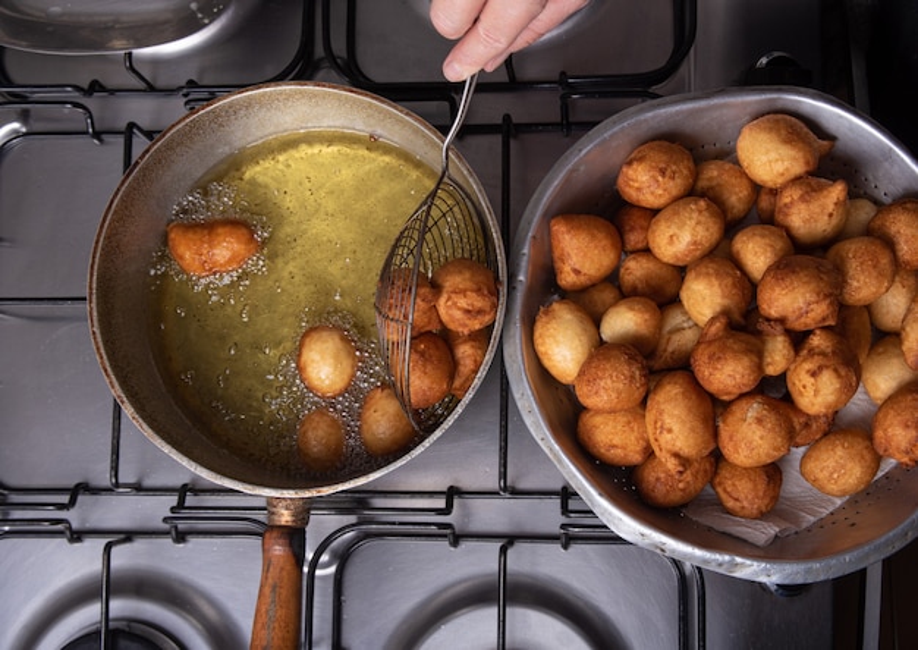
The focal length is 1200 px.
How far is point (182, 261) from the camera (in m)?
0.786
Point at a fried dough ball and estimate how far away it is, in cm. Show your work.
Position in the image: (679, 420)
Opposite edges: (673, 370), (685, 470)
Apparent size = √((685 - 673)² + (470 - 370)²) = 101 px
Actual size ≈ 5.8 cm
Distance from the camera = focal length × actual size / apparent size = 1200 × 5.8 / 101 = 68.9 cm
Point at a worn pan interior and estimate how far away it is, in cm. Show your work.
Position in the image: (147, 235)
Opposite edges: (141, 429), (317, 85)
Apparent size = √((317 - 141)² + (429 - 85)²) = 386 px
Actual size ≈ 24.8 cm
Distance from the camera = focal length × actual size / apparent size = 1200 × 24.8 / 386 = 77.1 cm
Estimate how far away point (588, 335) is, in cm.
72.3
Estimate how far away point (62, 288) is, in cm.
83.8
